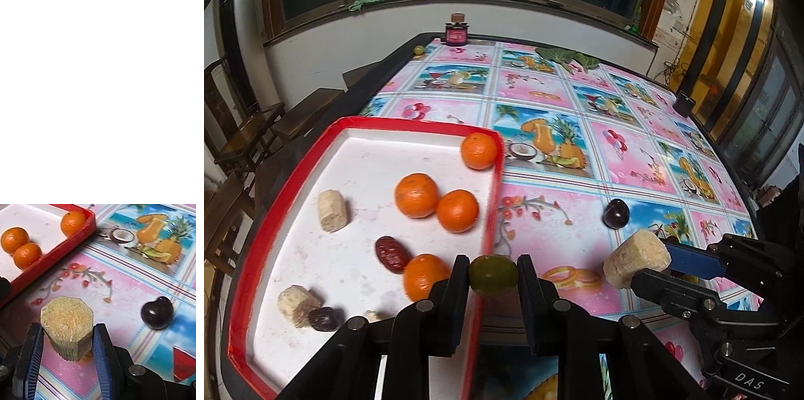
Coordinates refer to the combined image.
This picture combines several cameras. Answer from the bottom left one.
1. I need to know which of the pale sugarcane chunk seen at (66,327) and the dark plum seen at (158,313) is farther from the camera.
the dark plum
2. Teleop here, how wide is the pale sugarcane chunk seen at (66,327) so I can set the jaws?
around 0.028 metres
